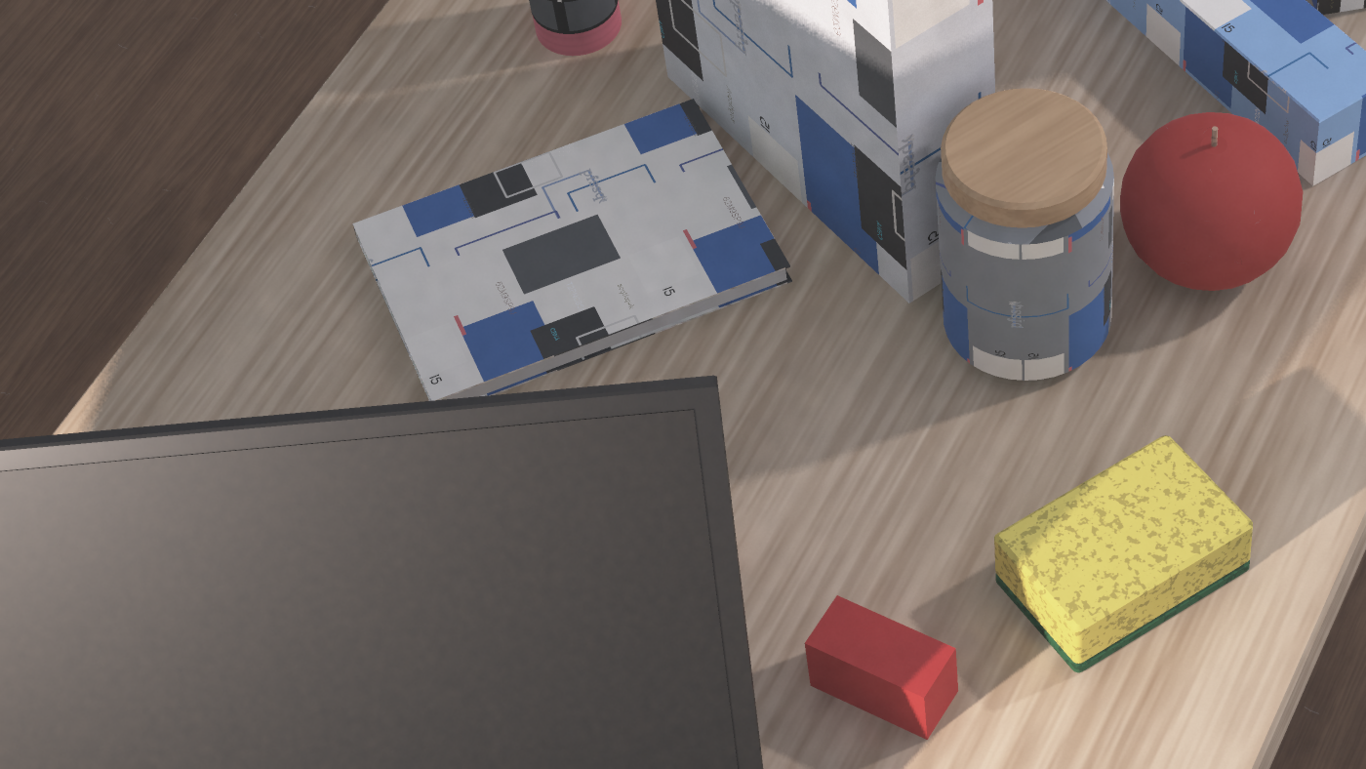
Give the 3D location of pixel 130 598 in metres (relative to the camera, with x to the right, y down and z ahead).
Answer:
(-0.202, 0.078, 1.029)

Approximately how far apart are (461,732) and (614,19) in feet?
1.487

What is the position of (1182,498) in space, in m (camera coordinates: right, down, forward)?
(0.202, 0.046, 1.142)

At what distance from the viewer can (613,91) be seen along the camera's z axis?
4.481 ft

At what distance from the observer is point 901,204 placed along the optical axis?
1212mm

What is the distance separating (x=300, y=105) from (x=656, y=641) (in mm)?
1352

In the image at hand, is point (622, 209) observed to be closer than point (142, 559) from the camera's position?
No

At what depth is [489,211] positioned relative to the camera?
1311 mm

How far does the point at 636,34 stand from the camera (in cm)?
138.8

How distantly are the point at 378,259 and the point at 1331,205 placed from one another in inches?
17.12

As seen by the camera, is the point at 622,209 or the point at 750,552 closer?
the point at 750,552

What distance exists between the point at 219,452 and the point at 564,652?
14.6cm

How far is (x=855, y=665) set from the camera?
3.646 ft

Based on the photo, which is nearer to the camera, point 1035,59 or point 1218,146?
point 1218,146

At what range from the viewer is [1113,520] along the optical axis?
1139 millimetres

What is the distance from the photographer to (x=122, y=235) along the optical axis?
88.25 inches

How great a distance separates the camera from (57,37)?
239.3 centimetres
